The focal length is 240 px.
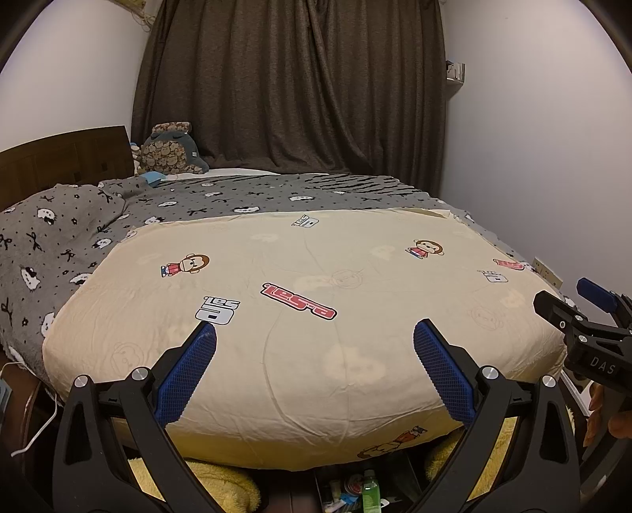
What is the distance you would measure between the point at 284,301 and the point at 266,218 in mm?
402

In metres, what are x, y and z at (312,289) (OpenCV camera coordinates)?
(-0.008, 0.064, 0.438)

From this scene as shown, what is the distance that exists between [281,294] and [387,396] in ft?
0.809

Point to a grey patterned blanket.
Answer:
[71,236]

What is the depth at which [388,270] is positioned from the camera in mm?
505

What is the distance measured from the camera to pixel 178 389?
0.222 feet

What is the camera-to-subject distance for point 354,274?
0.490 m

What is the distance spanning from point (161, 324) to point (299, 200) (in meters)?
0.703

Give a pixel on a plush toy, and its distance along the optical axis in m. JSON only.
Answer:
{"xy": [170, 152], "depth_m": 1.421}

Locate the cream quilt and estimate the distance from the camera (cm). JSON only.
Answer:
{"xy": [316, 268], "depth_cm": 50.3}

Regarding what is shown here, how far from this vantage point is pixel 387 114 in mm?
1633

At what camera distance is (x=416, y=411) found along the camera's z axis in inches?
10.40

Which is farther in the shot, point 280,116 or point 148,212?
point 280,116

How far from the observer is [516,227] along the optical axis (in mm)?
1199

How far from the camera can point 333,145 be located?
1.663 metres

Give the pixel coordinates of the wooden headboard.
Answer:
(62, 158)

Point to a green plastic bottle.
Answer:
(370, 493)

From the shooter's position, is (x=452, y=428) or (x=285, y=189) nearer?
(x=452, y=428)

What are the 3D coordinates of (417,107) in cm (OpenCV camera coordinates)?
(81.0, -119.0, 158.0)

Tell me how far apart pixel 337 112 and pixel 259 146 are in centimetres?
61.2

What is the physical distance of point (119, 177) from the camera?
116.2 centimetres

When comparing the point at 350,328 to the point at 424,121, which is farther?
the point at 424,121
